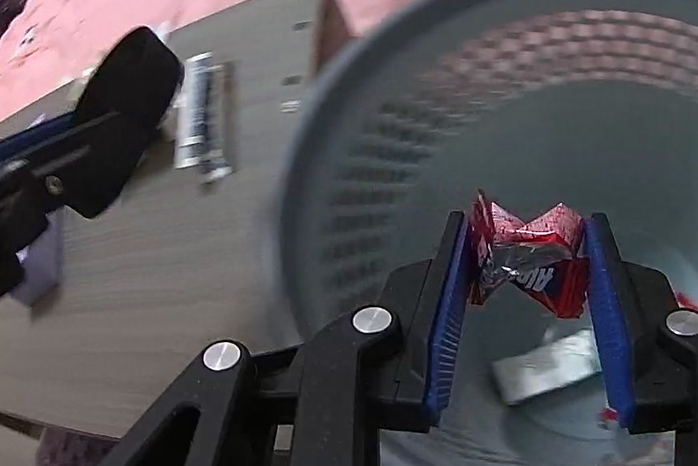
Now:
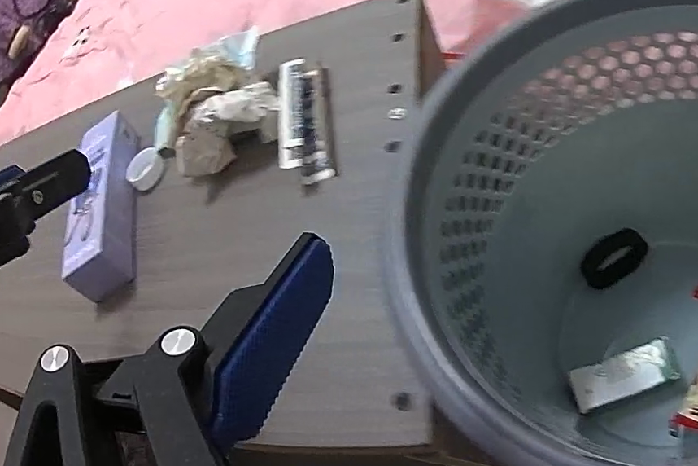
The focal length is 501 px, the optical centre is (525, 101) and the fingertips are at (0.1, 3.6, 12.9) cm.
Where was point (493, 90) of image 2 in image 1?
[382, 79]
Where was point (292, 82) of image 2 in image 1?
[196, 77]
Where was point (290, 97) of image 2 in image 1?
[193, 93]
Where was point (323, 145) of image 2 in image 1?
[221, 142]
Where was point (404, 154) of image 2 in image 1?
[284, 151]
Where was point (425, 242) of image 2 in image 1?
[301, 240]
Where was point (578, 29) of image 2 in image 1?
[474, 11]
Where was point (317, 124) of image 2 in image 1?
[217, 120]
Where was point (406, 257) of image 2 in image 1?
[280, 256]
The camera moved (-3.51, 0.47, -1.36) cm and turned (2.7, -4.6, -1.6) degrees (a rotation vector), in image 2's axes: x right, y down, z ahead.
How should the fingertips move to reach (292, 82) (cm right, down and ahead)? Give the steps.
In image 1: (196, 77)
Lens distortion: too large to triangulate
Estimated depth ~ 28.9 cm
Right of the camera ~ -14.6 cm
Down from the camera ~ -1.2 cm
Offset = (right, down, depth) - fingertips = (-14.6, -1.2, 28.9) - (0.1, 3.6, 12.9) = (-14.7, -4.8, 16.0) cm
Is that point where the fingertips would close? no
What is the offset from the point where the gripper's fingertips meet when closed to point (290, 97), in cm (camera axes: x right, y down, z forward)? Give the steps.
In image 1: (193, 93)
Lens distortion: too large to triangulate
Estimated depth ~ 27.9 cm
Right of the camera ~ -14.2 cm
Down from the camera ~ -0.3 cm
Offset = (right, down, depth) - fingertips = (-14.2, -0.3, 27.9) - (0.1, 3.6, 12.9) = (-14.3, -3.9, 15.0) cm
Is that point where the fingertips would close? no
